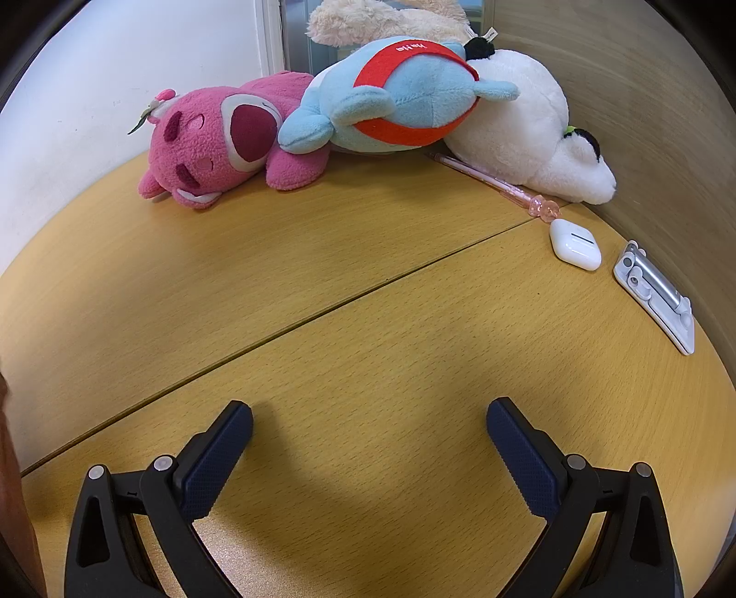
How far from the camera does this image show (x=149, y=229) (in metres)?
0.194

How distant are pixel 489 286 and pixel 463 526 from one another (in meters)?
0.127

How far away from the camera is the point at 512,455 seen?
3.13 inches

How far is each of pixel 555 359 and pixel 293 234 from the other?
0.584 ft

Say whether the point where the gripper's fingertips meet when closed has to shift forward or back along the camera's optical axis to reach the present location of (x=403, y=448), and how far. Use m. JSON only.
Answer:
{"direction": "back", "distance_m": 0.025}

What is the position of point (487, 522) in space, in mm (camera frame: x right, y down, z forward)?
(47, 81, 83)

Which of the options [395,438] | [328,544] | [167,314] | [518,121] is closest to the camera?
[328,544]

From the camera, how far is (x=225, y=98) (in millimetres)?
146

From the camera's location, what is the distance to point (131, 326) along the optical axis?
136 mm

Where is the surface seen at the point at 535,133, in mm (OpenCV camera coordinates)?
(144, -159, 173)

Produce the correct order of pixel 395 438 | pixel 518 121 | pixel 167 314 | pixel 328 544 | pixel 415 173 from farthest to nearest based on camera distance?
1. pixel 415 173
2. pixel 518 121
3. pixel 167 314
4. pixel 395 438
5. pixel 328 544

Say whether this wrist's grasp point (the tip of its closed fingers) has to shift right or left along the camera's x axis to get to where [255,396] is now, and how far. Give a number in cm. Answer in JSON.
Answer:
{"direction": "left", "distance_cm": 5.2}

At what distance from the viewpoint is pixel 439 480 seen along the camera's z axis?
96mm

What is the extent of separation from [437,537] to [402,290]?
122 mm

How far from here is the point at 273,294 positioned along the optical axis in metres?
0.151

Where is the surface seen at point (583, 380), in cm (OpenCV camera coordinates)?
(11.8, 3.5, 11.9)

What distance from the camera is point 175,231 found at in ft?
0.622

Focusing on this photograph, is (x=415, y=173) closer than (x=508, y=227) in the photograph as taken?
No

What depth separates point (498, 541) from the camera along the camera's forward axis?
77 millimetres

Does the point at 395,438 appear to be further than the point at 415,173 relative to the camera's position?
No

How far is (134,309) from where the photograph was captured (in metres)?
0.144

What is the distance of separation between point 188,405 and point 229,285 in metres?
0.075

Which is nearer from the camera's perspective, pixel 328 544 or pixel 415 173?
pixel 328 544

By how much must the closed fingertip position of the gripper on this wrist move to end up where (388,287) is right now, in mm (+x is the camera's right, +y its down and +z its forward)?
(10, -53, 24)

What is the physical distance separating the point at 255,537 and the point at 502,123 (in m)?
0.315

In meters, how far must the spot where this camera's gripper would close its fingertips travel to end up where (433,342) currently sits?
0.039

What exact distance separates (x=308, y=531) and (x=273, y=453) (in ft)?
0.118
